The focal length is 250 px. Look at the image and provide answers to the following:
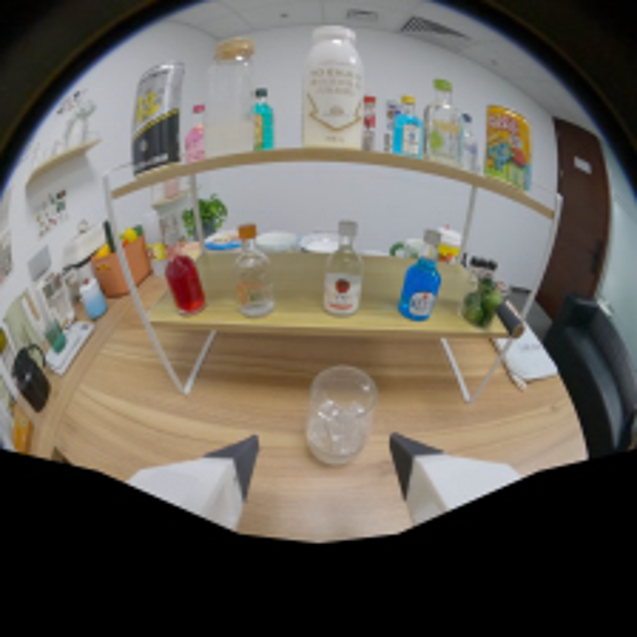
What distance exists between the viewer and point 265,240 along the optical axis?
657mm

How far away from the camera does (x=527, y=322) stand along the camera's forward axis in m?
1.756

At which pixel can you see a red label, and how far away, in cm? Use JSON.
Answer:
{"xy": [342, 285], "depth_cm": 24.1}

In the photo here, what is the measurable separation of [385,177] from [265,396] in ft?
6.258

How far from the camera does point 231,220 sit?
192.5 cm

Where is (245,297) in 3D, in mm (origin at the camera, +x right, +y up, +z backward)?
(-74, 24, -245)

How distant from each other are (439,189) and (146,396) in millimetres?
2240

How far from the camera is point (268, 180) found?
5.647 ft

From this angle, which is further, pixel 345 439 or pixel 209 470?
pixel 345 439

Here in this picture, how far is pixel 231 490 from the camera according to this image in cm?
8.4

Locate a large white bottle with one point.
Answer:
[334,89]

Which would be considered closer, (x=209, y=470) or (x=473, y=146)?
(x=209, y=470)

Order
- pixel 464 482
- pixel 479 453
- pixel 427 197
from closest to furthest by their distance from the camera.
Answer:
pixel 464 482 → pixel 479 453 → pixel 427 197

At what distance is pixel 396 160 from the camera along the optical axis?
0.151 m

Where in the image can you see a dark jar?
(157, 120)

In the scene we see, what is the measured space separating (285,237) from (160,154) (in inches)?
20.27

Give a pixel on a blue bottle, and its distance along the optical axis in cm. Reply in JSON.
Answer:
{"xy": [419, 282], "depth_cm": 23.7}

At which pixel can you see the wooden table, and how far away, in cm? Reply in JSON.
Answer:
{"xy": [172, 405], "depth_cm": 33.6}

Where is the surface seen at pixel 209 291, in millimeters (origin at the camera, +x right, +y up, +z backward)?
(-146, 39, -308)

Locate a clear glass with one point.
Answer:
(342,416)

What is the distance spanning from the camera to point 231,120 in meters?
0.147

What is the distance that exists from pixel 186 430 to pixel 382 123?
2106 mm

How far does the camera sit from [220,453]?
9.9 cm
